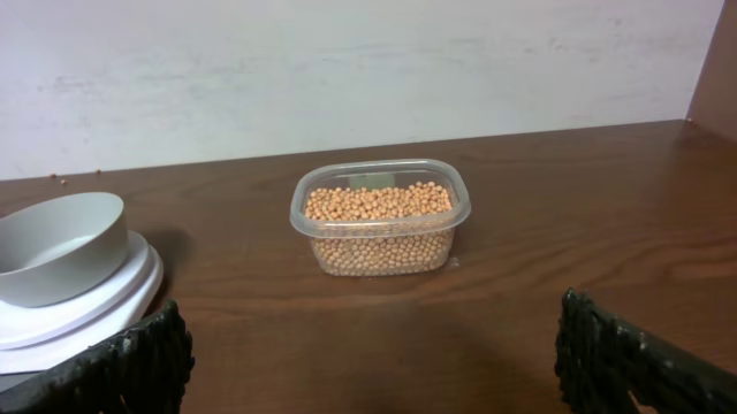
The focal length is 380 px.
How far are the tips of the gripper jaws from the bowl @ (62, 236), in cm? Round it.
39

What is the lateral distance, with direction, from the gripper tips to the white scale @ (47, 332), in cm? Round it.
24 left

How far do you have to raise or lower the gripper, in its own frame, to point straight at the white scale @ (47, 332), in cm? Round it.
13 down

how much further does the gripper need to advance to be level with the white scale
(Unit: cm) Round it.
14

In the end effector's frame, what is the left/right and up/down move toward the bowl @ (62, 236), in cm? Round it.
29 left; 11 down

